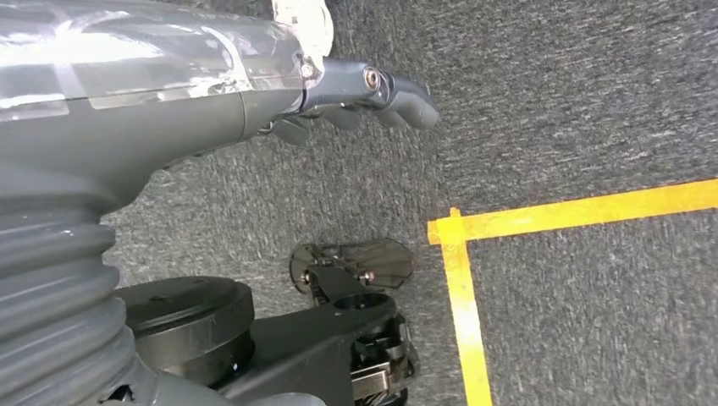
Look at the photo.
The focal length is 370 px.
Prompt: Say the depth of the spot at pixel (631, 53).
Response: 36.2 cm

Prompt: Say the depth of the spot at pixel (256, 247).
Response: 52.0 cm

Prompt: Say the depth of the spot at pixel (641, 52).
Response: 35.9 cm

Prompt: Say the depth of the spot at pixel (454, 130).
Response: 42.3 cm

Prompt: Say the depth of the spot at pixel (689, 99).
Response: 35.1 cm

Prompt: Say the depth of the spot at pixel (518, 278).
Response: 41.6 cm

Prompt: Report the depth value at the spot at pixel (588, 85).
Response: 37.7 cm

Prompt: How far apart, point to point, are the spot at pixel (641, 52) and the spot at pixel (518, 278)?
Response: 26.3 cm

